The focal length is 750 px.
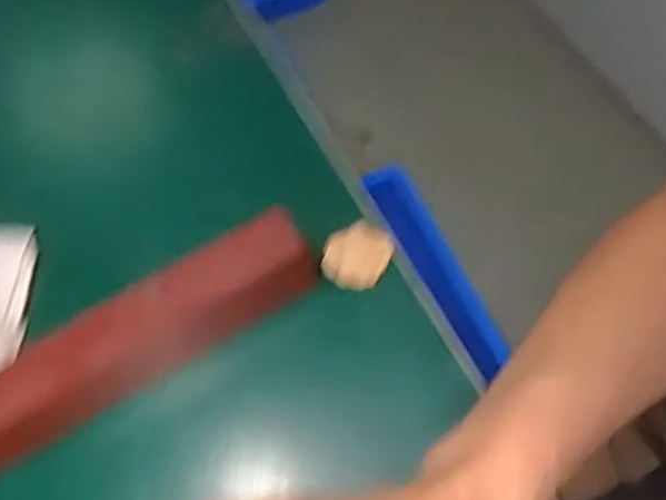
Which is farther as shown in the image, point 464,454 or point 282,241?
point 282,241

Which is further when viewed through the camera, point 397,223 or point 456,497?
point 397,223

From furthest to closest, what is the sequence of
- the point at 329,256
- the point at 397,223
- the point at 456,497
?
the point at 397,223
the point at 329,256
the point at 456,497

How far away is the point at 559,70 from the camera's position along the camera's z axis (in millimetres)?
1700

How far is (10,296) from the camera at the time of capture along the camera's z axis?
1.203 ft

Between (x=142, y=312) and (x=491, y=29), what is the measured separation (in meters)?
1.693

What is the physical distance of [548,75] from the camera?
172.1 centimetres

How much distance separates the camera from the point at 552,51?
68.09 inches

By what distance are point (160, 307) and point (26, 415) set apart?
6.8cm

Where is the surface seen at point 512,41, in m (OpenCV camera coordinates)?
(0.447, -0.519, 1.868)

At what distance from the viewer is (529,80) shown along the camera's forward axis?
1753 mm

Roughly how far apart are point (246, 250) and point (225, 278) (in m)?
0.015

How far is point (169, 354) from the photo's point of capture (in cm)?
32.4

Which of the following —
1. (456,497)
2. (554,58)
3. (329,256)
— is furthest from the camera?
(554,58)

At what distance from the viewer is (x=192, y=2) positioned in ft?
1.709

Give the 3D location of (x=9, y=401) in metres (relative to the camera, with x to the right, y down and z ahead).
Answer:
(-0.131, 0.061, 0.308)

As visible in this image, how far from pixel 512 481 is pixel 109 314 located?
0.575 ft

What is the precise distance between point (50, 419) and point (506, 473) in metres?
0.187

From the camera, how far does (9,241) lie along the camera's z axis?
0.382 m

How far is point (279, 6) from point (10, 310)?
119.8 cm

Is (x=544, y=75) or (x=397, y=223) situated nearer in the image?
(x=397, y=223)

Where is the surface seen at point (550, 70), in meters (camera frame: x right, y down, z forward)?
(0.504, -0.413, 1.726)

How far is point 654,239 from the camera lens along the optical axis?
12.56 inches
